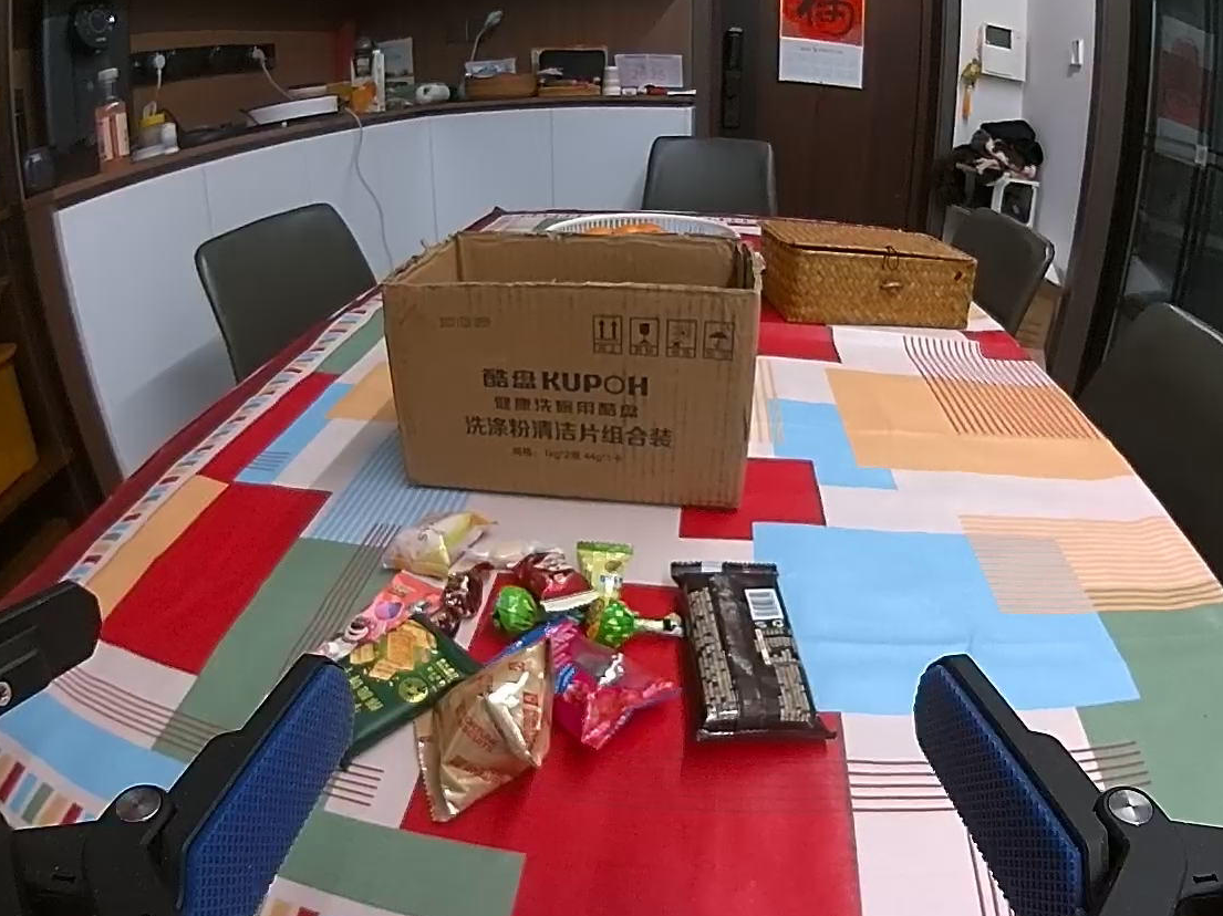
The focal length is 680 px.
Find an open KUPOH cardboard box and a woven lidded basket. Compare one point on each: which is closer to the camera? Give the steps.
Open KUPOH cardboard box: pixel (576, 380), depth ≈ 41.1 cm
Woven lidded basket: pixel (863, 274), depth ≈ 75.4 cm
Comparison: 41.1 < 75.4
Closer: open KUPOH cardboard box
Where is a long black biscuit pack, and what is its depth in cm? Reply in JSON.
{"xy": [749, 651], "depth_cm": 31.9}
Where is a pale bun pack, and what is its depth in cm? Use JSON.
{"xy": [432, 544], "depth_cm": 37.9}
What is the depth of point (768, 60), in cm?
229.5
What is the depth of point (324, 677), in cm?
9.8
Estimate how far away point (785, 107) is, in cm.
238.3
